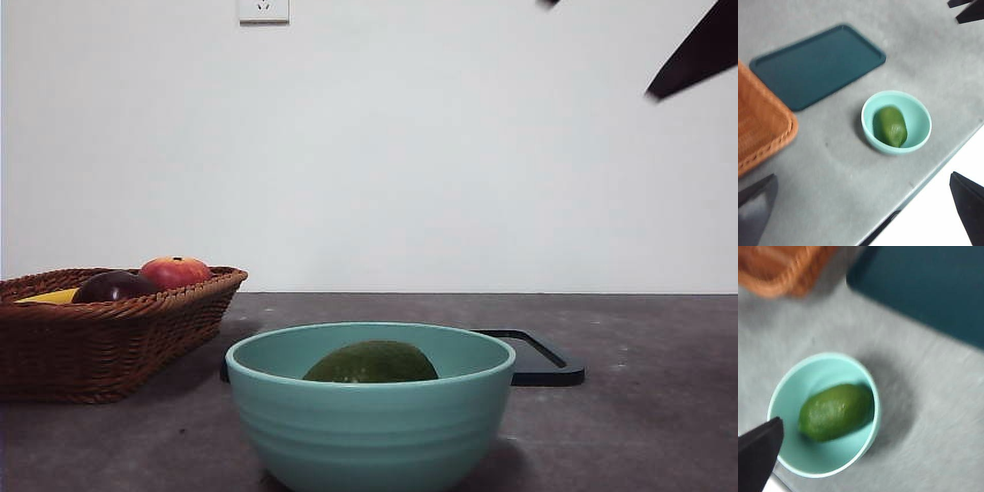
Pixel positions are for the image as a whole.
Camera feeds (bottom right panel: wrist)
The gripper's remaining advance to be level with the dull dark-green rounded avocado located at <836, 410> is 5.7 in.
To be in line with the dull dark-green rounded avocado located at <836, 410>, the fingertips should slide 2.1 in to the left.
